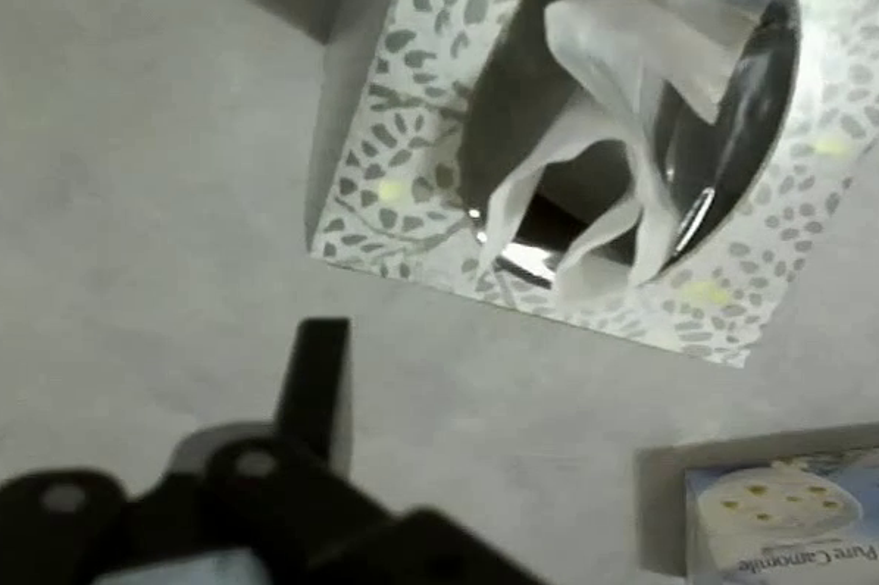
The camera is 34.1 centimetres above the work surface.
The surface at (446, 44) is 13.5 centimetres above the work surface.
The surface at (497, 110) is 13.9 centimetres above the work surface.
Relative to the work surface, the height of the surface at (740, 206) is 13.4 centimetres.
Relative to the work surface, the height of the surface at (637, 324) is 13.0 centimetres.
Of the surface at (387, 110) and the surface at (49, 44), the surface at (387, 110) is higher.
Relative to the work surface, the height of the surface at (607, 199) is 14.2 centimetres.
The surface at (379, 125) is 13.4 centimetres above the work surface.
